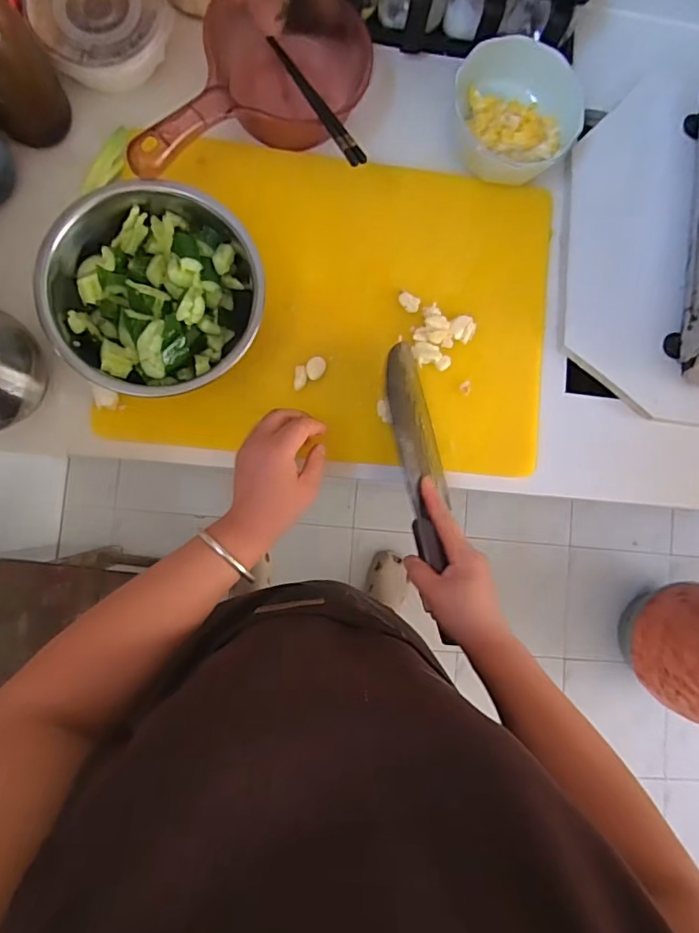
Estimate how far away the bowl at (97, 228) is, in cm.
50.7
